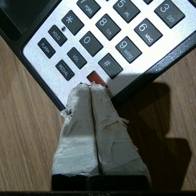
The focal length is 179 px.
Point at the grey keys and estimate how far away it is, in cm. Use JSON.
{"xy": [109, 27], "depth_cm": 11.8}
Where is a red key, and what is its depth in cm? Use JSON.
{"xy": [96, 79], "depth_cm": 12.6}
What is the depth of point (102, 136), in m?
0.083
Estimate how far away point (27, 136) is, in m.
0.182
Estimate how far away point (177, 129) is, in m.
0.144
